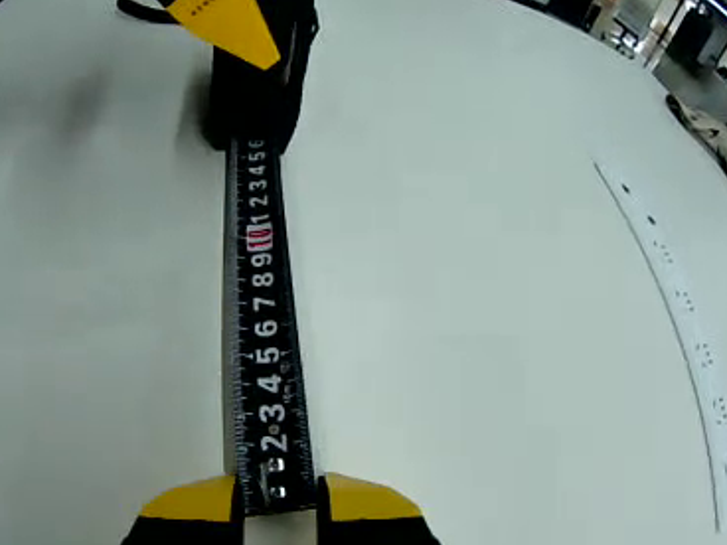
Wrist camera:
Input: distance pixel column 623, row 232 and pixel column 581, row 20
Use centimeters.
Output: approx 520.4 cm
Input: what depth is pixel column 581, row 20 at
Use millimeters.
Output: About 3794 mm from the camera.
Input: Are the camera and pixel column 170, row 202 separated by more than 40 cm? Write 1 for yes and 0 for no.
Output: 0
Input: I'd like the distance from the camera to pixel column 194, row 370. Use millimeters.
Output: Approximately 135 mm.
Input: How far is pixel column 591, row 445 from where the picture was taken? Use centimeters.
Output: Its depth is about 16.5 cm.
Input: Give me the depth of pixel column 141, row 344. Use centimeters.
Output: Around 13.3 cm.
